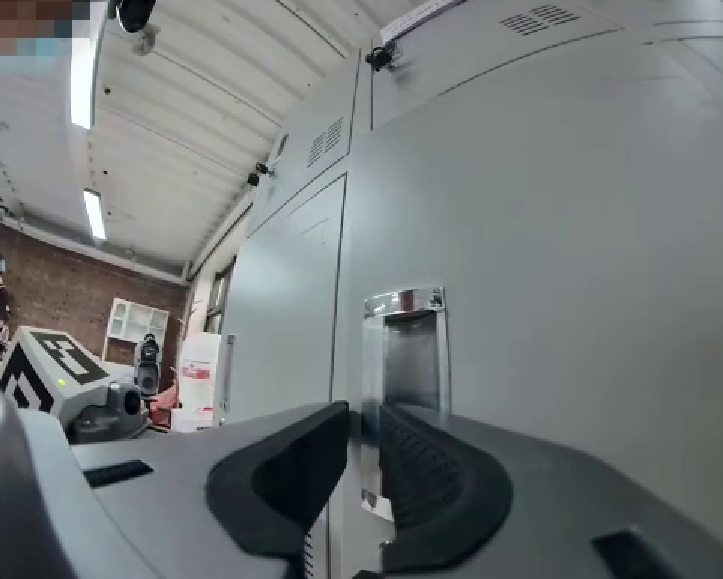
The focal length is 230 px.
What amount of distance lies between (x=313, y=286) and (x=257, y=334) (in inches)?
4.19

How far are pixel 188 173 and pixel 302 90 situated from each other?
1.48m

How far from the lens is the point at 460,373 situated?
0.11 metres

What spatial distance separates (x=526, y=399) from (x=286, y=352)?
0.18 metres

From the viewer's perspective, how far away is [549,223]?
99mm

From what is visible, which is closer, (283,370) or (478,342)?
(478,342)

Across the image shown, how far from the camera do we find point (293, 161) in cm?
33.6

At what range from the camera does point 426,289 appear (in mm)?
125

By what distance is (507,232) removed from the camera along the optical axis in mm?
109

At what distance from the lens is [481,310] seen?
10.8 centimetres

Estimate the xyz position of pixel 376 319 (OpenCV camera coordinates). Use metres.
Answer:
(0.009, 0.018, 0.134)

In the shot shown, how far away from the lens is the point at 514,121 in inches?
4.64

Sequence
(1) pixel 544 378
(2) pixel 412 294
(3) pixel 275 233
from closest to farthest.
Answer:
1. (1) pixel 544 378
2. (2) pixel 412 294
3. (3) pixel 275 233

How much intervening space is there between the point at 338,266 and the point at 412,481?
0.15 m

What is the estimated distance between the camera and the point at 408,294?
128 mm

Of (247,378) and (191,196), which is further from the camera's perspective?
(191,196)

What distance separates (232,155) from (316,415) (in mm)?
2394

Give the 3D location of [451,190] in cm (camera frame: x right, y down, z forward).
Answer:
(5.7, -6.3, 13.2)

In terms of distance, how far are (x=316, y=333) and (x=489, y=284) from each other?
4.95 inches

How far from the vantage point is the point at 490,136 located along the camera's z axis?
0.409 feet

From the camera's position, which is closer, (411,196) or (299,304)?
(411,196)

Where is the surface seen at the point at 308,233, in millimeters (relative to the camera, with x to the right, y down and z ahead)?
(-54, -57, 226)

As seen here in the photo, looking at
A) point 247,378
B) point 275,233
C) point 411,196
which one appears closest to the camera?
point 411,196
